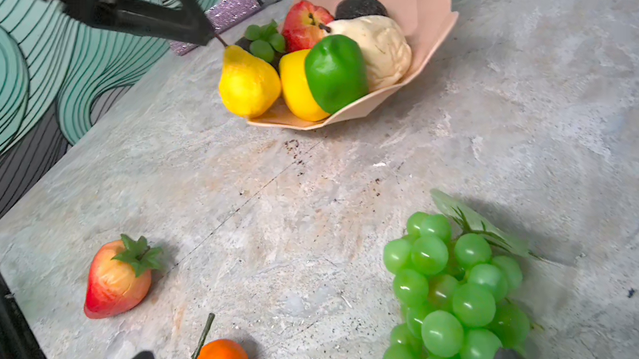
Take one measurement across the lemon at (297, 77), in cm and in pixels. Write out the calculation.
Physical size ≈ 6.3 cm
Opposite edges: (290, 53), (311, 121)
Size in pixels = √((311 - 290)² + (121 - 53)²) = 71 px
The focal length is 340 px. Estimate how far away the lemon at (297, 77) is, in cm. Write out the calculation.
Depth = focal length · physical size / size in pixels = 340 · 6.3 / 71 = 30.2 cm
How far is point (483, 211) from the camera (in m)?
0.240
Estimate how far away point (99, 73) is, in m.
0.665
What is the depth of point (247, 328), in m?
0.260
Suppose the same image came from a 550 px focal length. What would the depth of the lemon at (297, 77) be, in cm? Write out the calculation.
Depth = focal length · physical size / size in pixels = 550 · 6.3 / 71 = 48.8 cm
